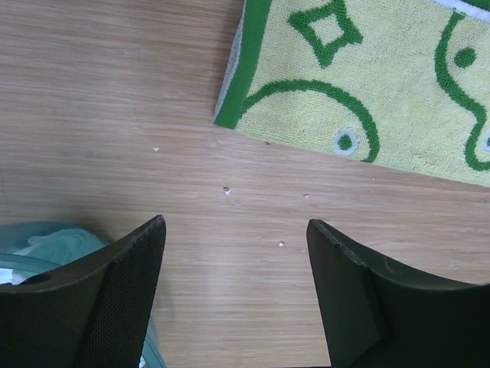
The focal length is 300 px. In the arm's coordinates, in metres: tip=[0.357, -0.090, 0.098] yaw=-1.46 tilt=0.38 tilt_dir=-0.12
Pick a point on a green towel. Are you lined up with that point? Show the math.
Green towel: at (380, 82)
Where the gripper would land: (229, 154)
Error right in the picture ≈ 0.101 m
Error up in the picture ≈ 0.052 m
Picture right, in the arm's axes = (cos(yaw), sin(yaw)) = (cos(-1.46), sin(-1.46)) = (0.111, -0.994)
Picture up, in the arm's axes = (-sin(yaw), cos(yaw)) = (0.994, 0.111)
Move = error right × picture right + error up × picture up = 0.101 × (0.111, -0.994) + 0.052 × (0.994, 0.111) = (0.063, -0.095) m
Target = tip + move = (0.357, -0.090) + (0.063, -0.095) = (0.420, -0.185) m
Length of the move = √(0.063² + (-0.095)²) = 0.114 m
Lined up (within 0.02 m)? 0.114 ≥ 0.02, so no
